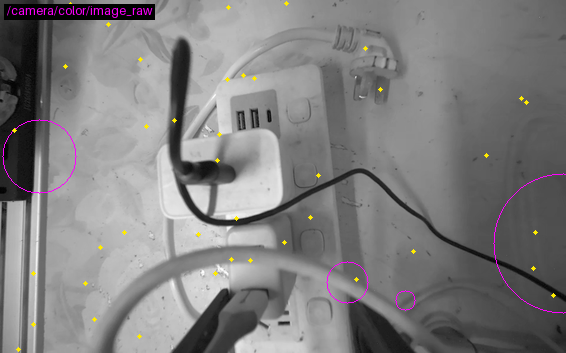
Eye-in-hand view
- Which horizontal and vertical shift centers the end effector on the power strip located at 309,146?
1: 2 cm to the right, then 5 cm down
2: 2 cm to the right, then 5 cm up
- 2
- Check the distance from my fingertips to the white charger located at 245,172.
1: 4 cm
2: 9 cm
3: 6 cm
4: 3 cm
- 3
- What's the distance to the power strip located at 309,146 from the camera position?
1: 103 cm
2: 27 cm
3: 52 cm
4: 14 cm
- 4
